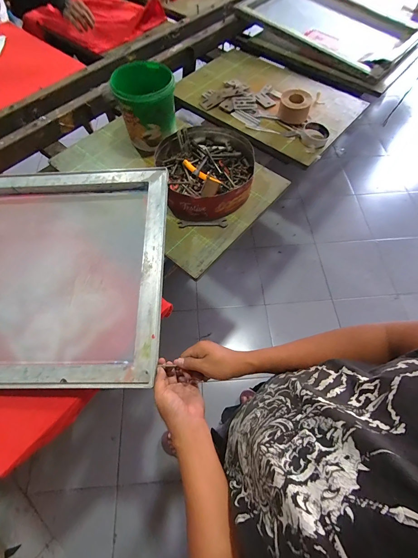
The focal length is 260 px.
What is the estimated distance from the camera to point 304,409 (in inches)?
11.93

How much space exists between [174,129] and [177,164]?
13.8cm

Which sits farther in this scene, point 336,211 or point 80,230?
point 336,211

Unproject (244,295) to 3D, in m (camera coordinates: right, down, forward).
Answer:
(0.209, 0.097, 1.539)

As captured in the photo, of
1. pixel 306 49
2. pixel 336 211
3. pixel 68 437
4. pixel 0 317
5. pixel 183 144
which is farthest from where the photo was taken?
pixel 336 211

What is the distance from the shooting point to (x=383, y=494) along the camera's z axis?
0.569 ft

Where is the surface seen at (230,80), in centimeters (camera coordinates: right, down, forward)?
(7.8, -71.9, 94.9)

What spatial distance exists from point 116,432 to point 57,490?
1.032 feet

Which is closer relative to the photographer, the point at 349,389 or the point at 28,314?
the point at 349,389

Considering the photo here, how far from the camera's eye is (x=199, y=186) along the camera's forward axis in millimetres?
697

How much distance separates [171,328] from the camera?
4.505ft

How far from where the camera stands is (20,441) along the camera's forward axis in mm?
441

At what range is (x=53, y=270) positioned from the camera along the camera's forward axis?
562mm

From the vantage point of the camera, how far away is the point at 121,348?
502 millimetres

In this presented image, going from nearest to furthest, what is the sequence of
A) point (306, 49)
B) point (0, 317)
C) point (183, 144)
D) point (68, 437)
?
point (0, 317), point (183, 144), point (306, 49), point (68, 437)

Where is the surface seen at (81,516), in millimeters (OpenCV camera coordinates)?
(-540, 1006, 1108)

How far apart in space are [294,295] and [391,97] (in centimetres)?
162.2

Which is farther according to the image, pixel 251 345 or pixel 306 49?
pixel 251 345

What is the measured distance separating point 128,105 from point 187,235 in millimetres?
371

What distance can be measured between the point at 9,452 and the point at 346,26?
1.791 m

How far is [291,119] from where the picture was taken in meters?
0.826

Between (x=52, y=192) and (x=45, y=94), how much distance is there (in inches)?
18.60

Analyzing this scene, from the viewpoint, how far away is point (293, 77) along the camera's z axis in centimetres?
95.0
